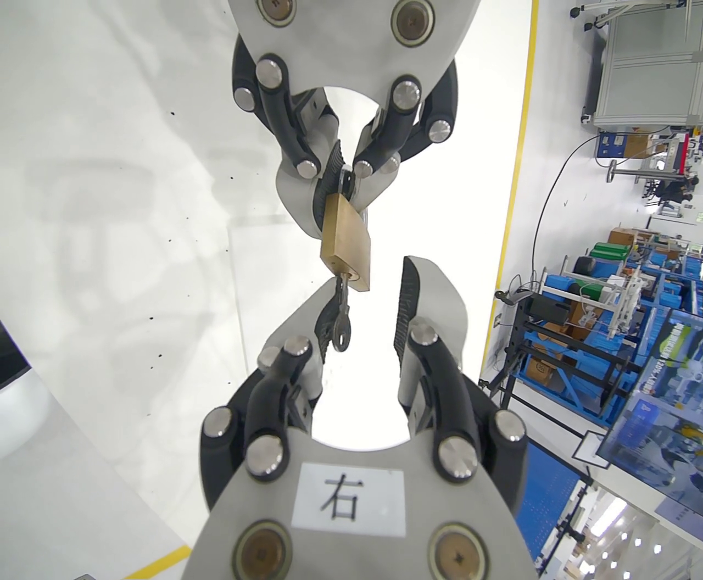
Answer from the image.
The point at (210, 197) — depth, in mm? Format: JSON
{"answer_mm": 194}

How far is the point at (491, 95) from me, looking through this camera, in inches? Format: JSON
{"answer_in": 13.4}

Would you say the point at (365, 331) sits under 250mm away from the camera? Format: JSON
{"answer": false}

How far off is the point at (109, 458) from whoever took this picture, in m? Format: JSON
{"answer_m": 0.206}

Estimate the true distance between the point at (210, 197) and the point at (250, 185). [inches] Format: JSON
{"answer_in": 1.3}

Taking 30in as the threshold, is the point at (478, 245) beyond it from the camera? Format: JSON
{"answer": false}

